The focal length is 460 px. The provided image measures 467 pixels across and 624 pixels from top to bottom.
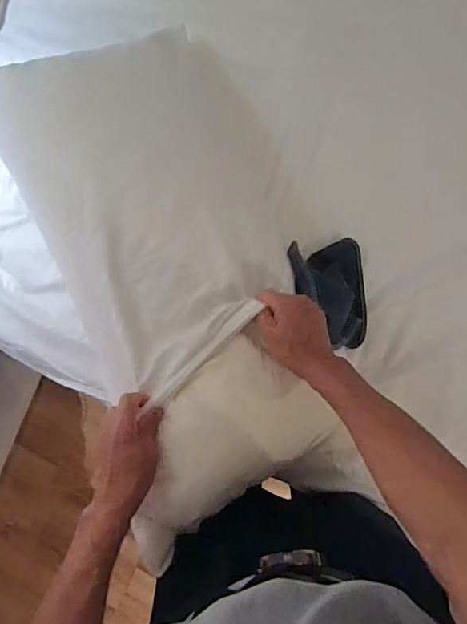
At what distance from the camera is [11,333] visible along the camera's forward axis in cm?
86.4

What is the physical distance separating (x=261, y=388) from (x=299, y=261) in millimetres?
228

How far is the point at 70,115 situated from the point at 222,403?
43.6cm

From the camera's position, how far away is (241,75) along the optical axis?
0.838m

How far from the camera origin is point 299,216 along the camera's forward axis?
801 mm

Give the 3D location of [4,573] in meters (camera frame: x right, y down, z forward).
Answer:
(-0.759, 0.865, 1.466)

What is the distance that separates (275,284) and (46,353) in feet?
1.566

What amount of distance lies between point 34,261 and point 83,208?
33.1 cm

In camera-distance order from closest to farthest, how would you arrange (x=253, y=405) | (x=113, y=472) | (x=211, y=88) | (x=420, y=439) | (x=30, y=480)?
(x=420, y=439), (x=113, y=472), (x=253, y=405), (x=211, y=88), (x=30, y=480)

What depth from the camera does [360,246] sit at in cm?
79.7

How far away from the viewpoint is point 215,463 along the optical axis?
547mm

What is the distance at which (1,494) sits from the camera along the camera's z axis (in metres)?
1.419

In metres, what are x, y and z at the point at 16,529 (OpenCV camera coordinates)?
(-0.702, 0.703, 1.435)

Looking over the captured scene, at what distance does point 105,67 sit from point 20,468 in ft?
4.183

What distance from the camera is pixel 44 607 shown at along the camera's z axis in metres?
0.427

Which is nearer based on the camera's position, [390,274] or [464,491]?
[464,491]

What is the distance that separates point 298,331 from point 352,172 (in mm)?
423

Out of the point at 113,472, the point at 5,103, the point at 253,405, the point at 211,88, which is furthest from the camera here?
the point at 211,88

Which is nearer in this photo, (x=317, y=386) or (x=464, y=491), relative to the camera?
(x=464, y=491)

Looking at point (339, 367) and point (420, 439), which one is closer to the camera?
point (420, 439)

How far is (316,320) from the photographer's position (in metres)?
0.573

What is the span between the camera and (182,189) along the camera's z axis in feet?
2.025

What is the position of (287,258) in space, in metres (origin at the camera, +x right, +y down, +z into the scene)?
(0.081, -0.080, 0.694)
